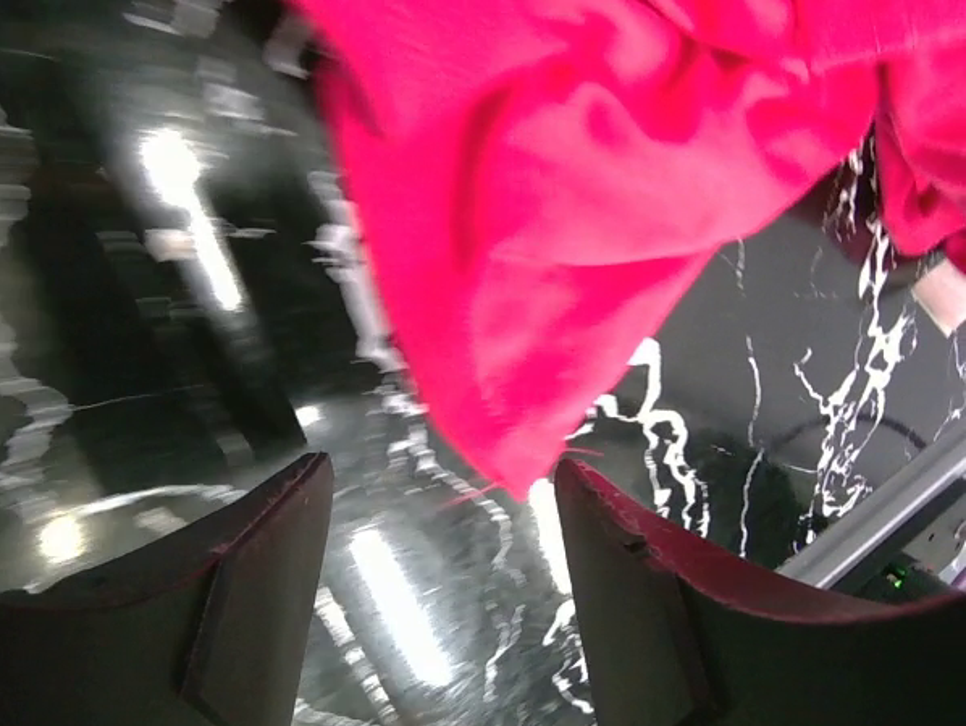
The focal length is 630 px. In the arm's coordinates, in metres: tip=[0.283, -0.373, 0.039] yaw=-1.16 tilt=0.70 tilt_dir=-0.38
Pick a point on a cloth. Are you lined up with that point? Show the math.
Cloth: pixel (551, 160)
Going straight down, the gripper lands at: (396, 435)
Offset right in the image ≈ 0.032 m
Offset up in the image ≈ 0.069 m
Image right, in the arm's axes = (cos(yaw), sin(yaw)) = (cos(-1.16), sin(-1.16)) = (0.399, -0.917)
Image up, in the arm's axes = (-sin(yaw), cos(yaw)) = (0.917, 0.399)
Move = offset right × image right + offset up × image up = 0.032 × (0.399, -0.917) + 0.069 × (0.917, 0.399) = (0.076, -0.002) m
Target = tip + move = (0.283, -0.373) + (0.076, -0.002) = (0.359, -0.375) m
Length of the move = √(0.076² + (-0.002)²) = 0.076 m
Lined up (within 0.02 m)? 0.076 ≥ 0.02, so no
